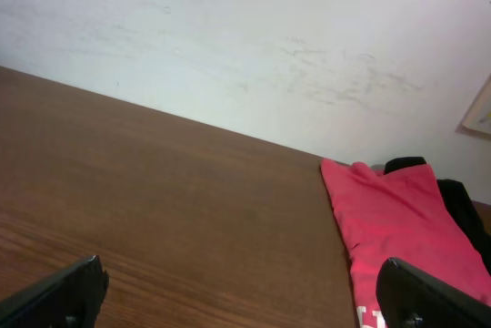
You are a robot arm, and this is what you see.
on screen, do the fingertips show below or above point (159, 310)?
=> above
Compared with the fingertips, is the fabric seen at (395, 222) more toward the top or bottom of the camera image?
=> top
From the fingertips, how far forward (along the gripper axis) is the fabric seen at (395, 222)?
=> 11.5 in
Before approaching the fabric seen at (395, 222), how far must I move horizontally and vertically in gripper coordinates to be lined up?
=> 9.1 in right, 7.6 in down
